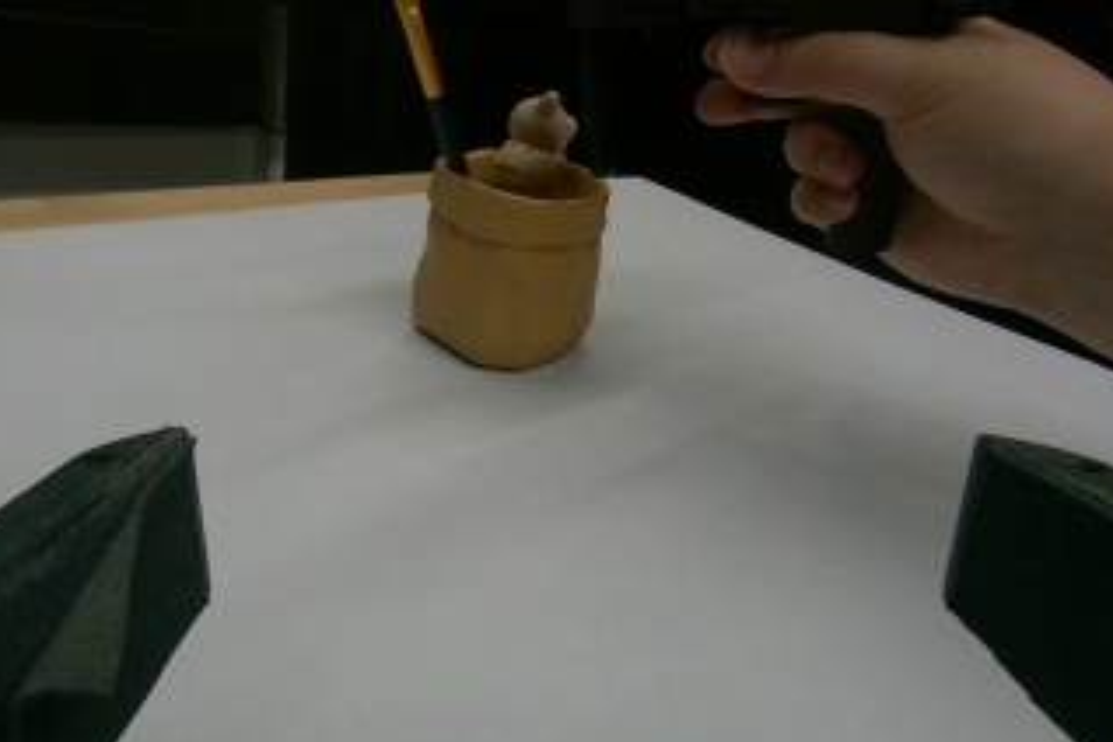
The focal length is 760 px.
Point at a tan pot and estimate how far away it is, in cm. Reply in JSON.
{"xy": [509, 260], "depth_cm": 30.4}
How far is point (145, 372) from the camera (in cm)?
28.5
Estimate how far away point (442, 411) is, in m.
0.300
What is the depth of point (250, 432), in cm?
26.5
